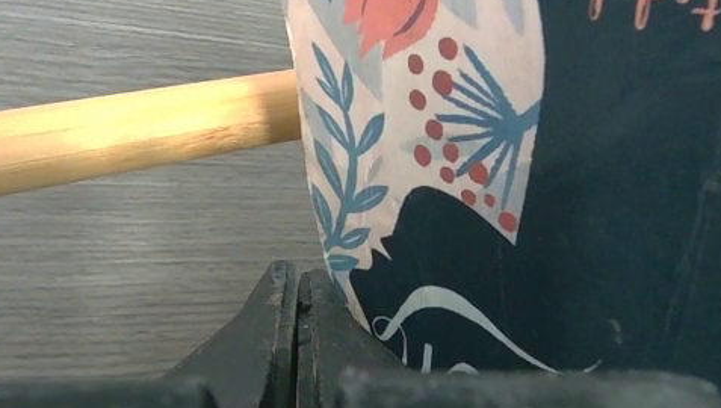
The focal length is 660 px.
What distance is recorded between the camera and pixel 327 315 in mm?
108

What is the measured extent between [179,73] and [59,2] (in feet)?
0.181

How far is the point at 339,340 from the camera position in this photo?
9.6cm

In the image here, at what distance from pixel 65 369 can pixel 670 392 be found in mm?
211

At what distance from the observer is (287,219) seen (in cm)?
26.1

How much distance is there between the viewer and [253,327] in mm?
101

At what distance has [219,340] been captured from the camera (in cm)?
9.6

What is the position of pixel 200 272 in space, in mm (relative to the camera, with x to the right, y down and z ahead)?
(-60, 25, 238)

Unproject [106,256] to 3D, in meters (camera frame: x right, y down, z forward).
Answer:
(-0.091, 0.019, 0.227)

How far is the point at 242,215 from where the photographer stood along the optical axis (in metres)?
0.253

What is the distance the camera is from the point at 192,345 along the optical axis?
228mm

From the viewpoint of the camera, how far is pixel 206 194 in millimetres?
250

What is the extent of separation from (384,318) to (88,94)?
17.5cm

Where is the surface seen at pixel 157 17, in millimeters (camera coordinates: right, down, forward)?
(-86, -79, 270)

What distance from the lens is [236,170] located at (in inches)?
10.20

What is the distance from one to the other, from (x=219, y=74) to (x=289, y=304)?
0.179 metres

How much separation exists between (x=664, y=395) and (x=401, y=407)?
1.4cm
